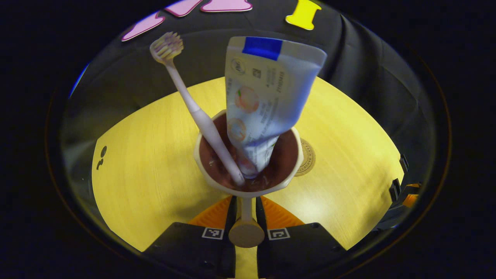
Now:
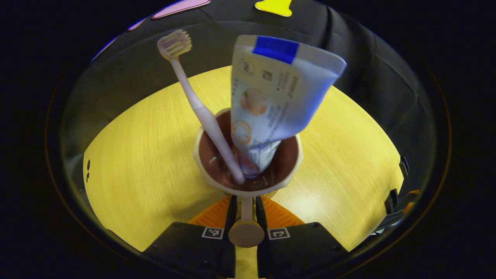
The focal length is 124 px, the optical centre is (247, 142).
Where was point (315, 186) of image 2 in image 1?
[338, 165]
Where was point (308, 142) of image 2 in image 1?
[331, 134]
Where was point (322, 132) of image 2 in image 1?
[339, 128]
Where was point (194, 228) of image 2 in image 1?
on the gripper
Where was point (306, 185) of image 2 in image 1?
[332, 164]
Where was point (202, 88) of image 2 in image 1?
hidden
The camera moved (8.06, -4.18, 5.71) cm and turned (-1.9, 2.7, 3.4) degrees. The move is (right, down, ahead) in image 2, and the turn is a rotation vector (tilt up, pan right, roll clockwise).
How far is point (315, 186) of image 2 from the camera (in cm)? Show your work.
In image 1: (338, 165)
Lens distortion: too large to triangulate
Depth by eye ≈ 16.2 cm
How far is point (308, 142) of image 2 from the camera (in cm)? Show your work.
In image 1: (331, 134)
Lens distortion: too large to triangulate
Depth by eye ≈ 20.6 cm
